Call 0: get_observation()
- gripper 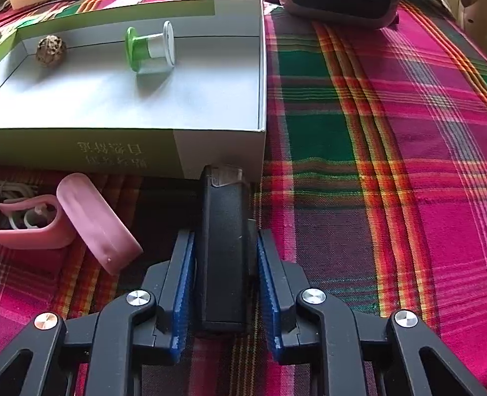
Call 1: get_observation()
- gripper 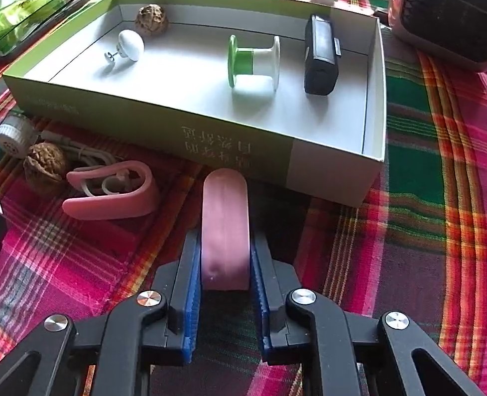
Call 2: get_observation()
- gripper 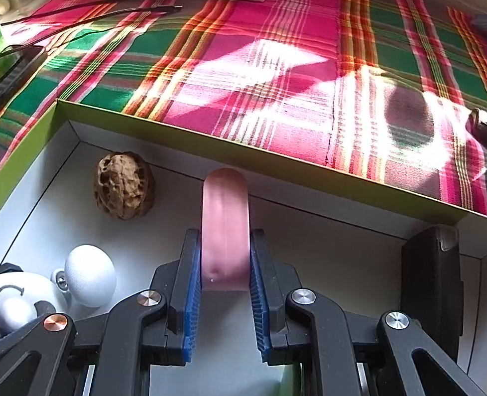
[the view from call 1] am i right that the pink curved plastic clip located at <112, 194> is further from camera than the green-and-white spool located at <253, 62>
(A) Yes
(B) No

B

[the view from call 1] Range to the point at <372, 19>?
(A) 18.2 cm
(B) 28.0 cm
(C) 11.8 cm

A

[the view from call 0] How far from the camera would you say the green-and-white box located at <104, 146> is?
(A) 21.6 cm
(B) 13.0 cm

B

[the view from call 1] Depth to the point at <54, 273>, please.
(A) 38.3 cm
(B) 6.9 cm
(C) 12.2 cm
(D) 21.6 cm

C

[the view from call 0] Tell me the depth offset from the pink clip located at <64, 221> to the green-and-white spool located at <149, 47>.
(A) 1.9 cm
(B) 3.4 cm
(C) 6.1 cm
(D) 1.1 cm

C

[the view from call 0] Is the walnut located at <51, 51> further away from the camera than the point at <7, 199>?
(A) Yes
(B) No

A

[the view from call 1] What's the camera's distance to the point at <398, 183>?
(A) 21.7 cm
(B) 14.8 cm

B

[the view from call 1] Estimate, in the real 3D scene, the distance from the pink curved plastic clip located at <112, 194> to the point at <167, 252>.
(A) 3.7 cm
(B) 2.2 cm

A

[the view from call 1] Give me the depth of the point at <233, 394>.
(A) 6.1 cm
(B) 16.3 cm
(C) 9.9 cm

C

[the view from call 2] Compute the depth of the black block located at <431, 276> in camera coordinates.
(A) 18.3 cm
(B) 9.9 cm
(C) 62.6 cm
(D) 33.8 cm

B

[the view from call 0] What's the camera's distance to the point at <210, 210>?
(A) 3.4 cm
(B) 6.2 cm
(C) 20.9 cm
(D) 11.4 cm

D

